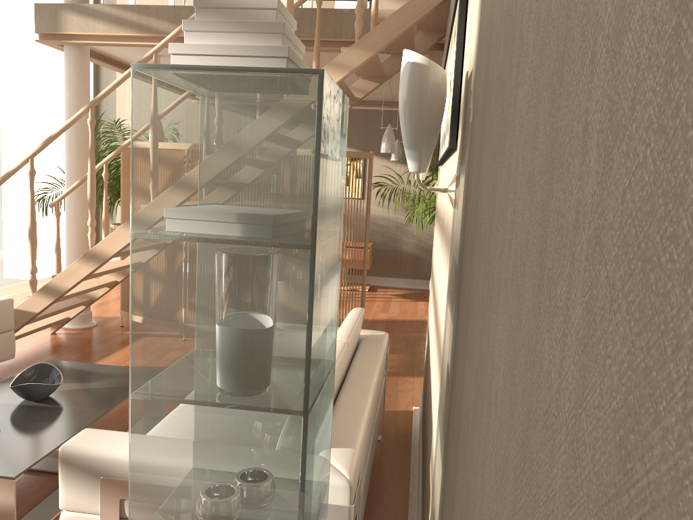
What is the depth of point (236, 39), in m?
1.210
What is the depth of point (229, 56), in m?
1.214
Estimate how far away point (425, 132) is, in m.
1.334
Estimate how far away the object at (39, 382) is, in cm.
287.2
